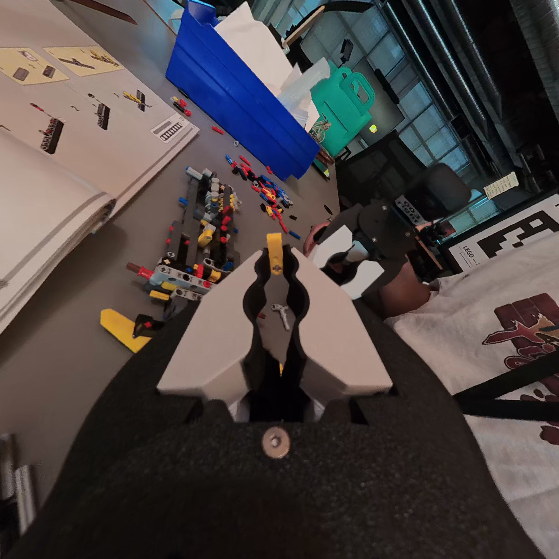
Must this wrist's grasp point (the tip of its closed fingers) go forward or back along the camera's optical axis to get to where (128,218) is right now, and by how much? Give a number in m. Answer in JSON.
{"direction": "forward", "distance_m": 0.043}

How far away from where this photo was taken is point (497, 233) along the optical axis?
66.9cm

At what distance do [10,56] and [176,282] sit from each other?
0.241m

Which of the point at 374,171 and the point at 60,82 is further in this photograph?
the point at 374,171

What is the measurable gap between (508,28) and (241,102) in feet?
18.199

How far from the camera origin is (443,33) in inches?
163.70

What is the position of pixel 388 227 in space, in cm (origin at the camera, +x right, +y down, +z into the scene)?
(12.6, -5.9, 27.0)

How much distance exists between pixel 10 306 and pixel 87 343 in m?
0.038

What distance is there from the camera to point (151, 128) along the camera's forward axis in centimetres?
28.0

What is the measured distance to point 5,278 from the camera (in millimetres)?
107

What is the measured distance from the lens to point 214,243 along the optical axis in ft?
0.699

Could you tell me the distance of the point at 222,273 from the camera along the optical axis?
0.656ft

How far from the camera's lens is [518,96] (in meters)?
3.936

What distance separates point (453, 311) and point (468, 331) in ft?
0.144

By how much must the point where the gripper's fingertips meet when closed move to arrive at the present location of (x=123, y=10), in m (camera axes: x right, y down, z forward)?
(-0.272, -0.455, 0.257)

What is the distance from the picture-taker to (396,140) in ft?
4.276

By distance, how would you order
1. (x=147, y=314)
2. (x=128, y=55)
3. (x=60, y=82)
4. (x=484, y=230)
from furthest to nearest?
(x=484, y=230) → (x=128, y=55) → (x=60, y=82) → (x=147, y=314)

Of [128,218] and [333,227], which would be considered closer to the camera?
[128,218]

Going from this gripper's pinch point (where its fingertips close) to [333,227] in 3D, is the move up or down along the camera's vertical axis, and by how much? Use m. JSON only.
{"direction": "up", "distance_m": 0.044}

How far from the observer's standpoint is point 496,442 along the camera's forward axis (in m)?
0.217

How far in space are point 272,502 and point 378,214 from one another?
0.924ft

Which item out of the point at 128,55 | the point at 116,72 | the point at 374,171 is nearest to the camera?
the point at 116,72

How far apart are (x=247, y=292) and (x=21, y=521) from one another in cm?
12.0

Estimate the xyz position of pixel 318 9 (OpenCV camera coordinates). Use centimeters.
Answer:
(17.9, -124.3, 107.9)

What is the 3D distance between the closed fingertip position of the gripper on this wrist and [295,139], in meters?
0.384

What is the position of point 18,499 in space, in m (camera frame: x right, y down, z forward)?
(-0.100, 0.085, 0.090)

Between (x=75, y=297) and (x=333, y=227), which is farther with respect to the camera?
(x=333, y=227)
